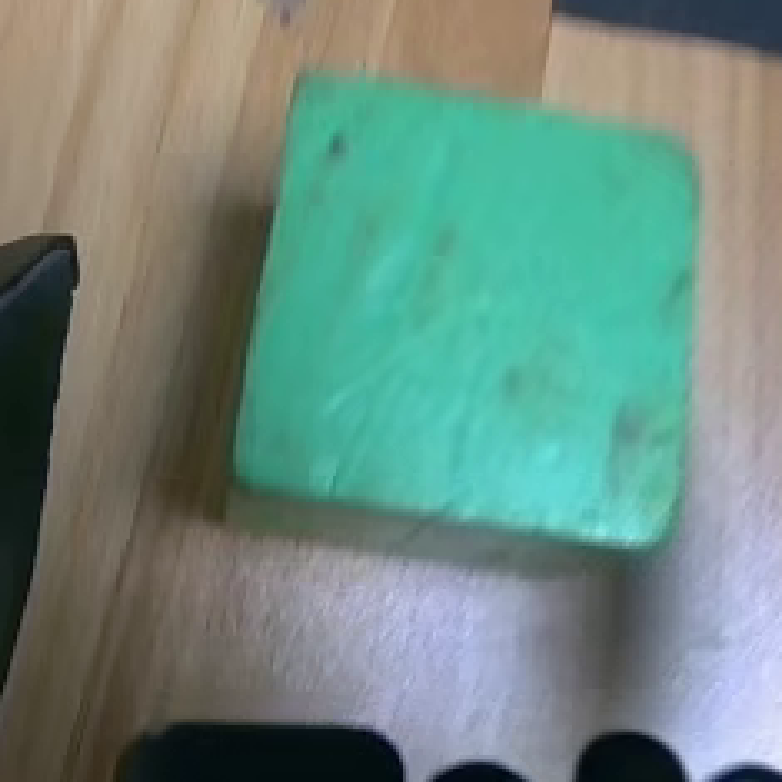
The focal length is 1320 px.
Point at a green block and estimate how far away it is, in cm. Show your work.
Pixel: (467, 304)
Edge pixels: (261, 276), (694, 347)
Apparent size = √((694 - 261)² + (347 - 276)²) = 439 px
True size ≈ 4.2 cm
Distance = focal length · true size / apparent size = 1320 · 4.2 / 439 = 12.6 cm
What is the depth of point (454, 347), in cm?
12.6
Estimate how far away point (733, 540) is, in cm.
15.9
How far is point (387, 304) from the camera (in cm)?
12.7
